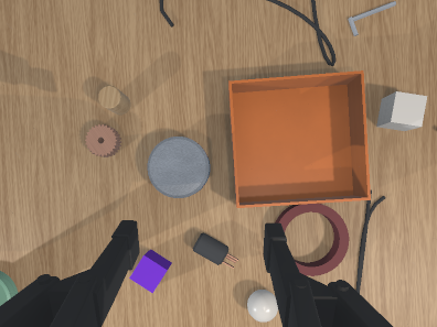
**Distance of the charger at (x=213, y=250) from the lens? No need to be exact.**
17 inches

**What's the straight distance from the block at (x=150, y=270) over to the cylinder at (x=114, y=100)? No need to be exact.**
9 inches

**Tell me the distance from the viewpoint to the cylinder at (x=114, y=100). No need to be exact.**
17 inches

